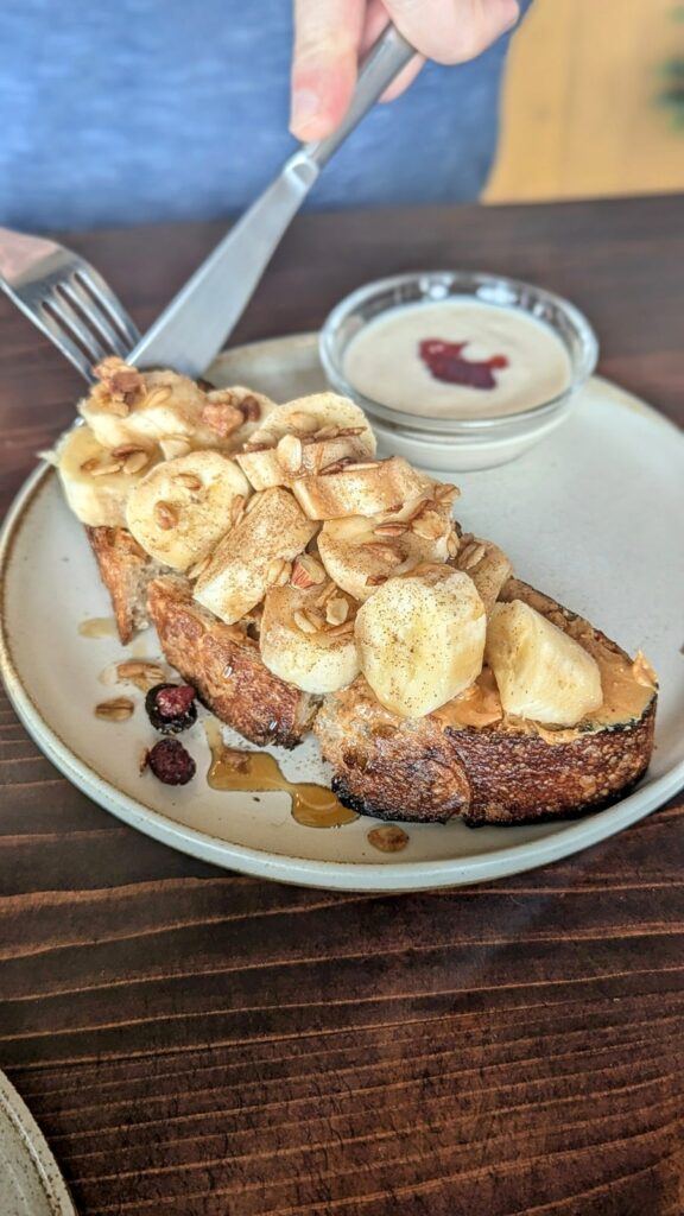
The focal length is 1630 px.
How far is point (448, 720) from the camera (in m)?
0.400
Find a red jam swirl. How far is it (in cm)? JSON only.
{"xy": [458, 363], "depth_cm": 51.8}
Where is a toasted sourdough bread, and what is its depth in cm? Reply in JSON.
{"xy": [385, 742], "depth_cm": 40.6}
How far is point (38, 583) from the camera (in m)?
0.468
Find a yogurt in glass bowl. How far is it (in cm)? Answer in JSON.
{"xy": [458, 363], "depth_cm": 51.8}
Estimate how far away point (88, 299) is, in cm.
50.7
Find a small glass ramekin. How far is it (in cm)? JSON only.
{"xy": [457, 431], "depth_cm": 48.7}
